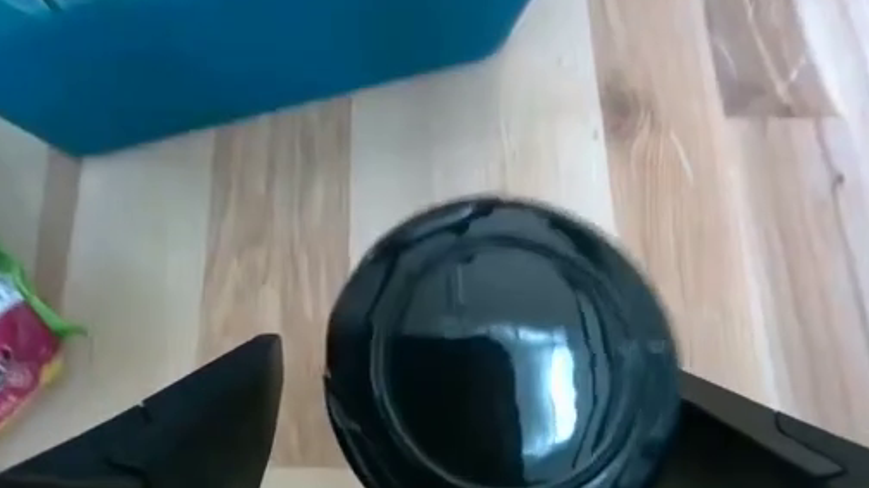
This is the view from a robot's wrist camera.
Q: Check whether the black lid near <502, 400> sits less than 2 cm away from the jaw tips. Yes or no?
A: No
